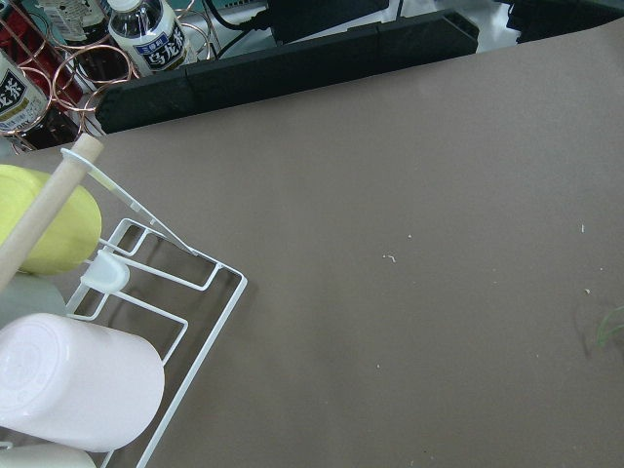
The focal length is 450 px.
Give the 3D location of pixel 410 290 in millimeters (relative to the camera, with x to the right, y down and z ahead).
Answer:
(83, 45, 382)

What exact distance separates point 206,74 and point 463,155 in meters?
0.252

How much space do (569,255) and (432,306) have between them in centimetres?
12.4

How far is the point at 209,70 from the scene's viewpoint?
0.421m

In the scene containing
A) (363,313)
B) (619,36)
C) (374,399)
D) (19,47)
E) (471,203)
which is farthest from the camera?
(19,47)

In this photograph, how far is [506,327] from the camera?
365 mm

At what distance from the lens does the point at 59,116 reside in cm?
49.7

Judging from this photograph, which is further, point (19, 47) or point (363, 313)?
point (19, 47)

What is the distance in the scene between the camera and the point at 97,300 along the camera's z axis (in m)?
0.400

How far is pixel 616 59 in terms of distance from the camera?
442mm

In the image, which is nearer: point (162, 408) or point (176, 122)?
point (162, 408)

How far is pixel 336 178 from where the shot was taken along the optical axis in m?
0.424

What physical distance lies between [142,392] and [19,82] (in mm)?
341

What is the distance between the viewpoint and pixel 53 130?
1.602ft

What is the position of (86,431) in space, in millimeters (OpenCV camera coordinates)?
(-122, 105, 244)

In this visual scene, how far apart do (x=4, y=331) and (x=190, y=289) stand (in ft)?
0.565

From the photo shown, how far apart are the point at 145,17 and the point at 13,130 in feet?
0.610

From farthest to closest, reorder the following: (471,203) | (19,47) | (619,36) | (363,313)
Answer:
(19,47) → (619,36) → (471,203) → (363,313)

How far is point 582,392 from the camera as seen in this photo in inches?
13.52

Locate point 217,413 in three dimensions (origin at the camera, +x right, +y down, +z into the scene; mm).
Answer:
(-75, 141, 361)

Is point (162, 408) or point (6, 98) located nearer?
point (162, 408)

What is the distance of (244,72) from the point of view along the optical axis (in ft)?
1.412

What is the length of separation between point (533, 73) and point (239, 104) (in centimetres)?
29.4
